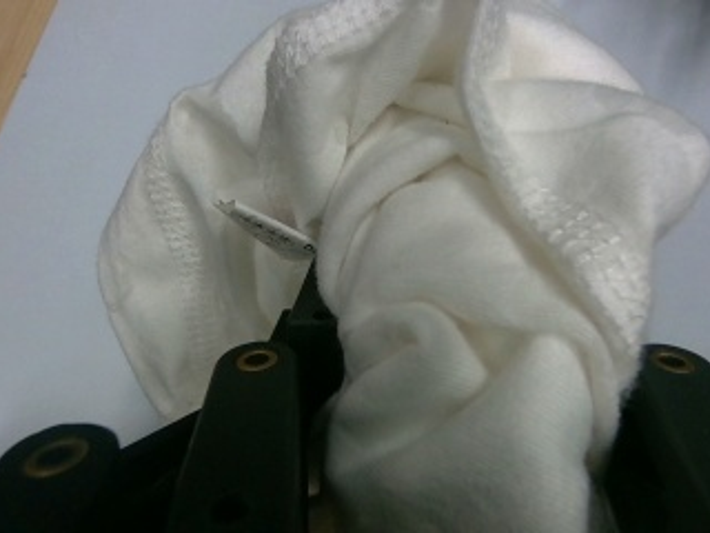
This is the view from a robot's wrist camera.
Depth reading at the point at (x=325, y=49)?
Its depth is about 8.9 centimeters.
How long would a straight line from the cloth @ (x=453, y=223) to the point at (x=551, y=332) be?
It's about 2.2 centimeters.
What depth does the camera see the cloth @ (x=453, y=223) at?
7.6 centimeters.
